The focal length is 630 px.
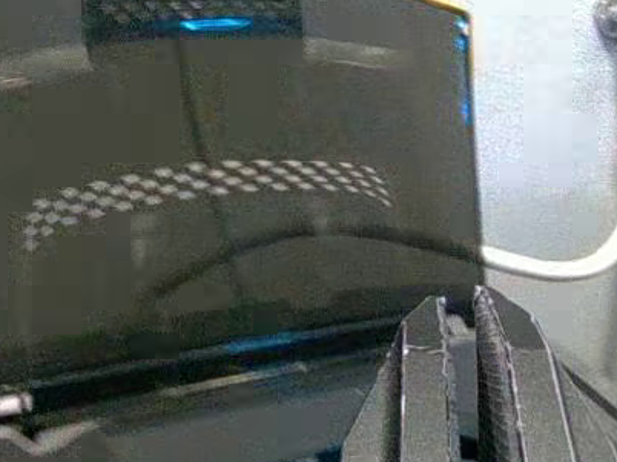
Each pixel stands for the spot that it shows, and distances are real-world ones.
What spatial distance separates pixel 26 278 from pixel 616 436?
40.6cm

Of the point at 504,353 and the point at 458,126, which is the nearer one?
the point at 504,353

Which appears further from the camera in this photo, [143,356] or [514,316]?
[143,356]

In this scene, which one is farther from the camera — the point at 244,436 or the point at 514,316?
the point at 244,436

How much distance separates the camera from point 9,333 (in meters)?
0.46

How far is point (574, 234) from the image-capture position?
0.71 meters

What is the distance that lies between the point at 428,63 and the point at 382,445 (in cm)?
45.2

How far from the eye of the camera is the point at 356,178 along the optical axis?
490 mm

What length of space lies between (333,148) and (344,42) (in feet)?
0.26

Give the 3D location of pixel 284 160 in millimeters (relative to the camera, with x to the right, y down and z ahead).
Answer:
(-17, -53, 474)

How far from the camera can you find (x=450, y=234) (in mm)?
516

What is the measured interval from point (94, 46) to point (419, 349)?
40.4 cm

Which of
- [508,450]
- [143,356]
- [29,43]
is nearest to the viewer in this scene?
[508,450]

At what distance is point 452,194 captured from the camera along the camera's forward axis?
1.677 feet

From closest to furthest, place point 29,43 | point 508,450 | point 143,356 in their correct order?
point 508,450 < point 29,43 < point 143,356

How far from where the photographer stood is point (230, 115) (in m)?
0.46

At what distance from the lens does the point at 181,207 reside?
1.529 ft

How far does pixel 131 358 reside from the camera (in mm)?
477

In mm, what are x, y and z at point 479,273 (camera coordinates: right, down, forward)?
(148, 37, 530)

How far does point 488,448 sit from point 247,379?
16.23 inches

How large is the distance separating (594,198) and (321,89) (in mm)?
412

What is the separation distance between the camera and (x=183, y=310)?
1.574ft

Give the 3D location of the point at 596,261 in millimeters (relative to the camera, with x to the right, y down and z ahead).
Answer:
(280, 30, 583)
